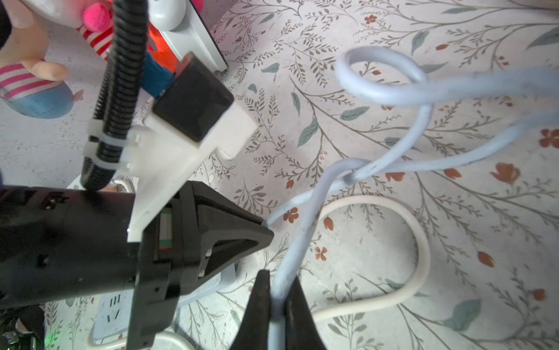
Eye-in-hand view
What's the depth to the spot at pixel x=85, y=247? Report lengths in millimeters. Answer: 97 millimeters
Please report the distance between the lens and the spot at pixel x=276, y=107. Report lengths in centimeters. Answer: 26.9 centimeters
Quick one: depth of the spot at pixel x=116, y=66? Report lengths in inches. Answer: 2.8 inches
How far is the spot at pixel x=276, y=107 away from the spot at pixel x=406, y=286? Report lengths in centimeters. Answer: 22.6 centimeters
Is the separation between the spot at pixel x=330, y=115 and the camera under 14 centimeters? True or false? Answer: false
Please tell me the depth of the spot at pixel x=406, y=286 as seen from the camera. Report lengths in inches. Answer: 5.9 inches
